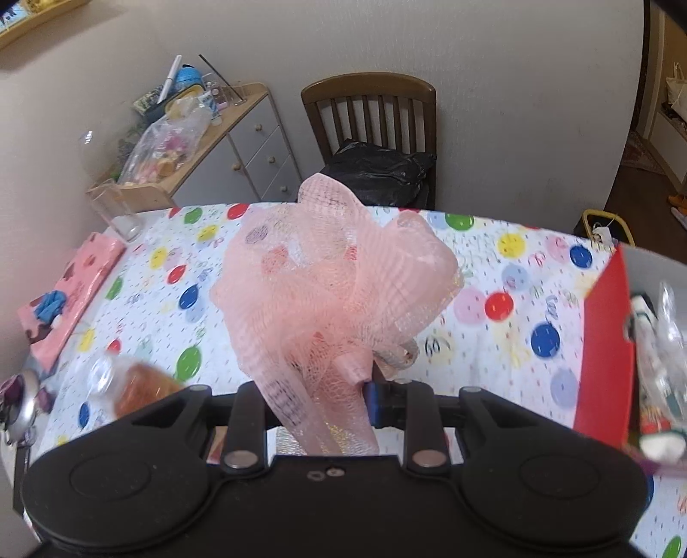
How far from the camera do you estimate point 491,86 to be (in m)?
0.749

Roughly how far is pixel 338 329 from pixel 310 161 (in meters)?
1.211

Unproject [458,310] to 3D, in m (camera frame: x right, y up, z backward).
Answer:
(0.143, -0.020, -0.355)

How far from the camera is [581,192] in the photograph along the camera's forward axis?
0.914 meters

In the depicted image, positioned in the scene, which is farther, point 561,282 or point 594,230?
point 594,230

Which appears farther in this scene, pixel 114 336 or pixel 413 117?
pixel 413 117

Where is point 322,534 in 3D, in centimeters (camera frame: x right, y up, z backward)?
(-0.2, -3.7, -3.9)

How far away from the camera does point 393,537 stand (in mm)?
37

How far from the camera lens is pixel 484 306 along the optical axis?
0.350 m

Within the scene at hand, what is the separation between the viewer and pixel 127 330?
0.464 metres

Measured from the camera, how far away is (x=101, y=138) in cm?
64.2

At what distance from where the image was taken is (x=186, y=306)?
46.0 centimetres

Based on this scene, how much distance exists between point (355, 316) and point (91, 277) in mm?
712

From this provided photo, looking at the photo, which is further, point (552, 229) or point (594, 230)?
point (552, 229)

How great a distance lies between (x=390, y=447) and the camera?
0.893ft

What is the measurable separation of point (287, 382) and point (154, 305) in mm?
484

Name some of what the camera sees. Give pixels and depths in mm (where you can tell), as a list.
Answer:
- pink mesh bath pouf [335,275]
- wooden chair [374,116]: 950 mm
- red box [610,344]
- pink pack [73,288]: 578 mm
- glass [116,210]

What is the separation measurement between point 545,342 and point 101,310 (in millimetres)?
732
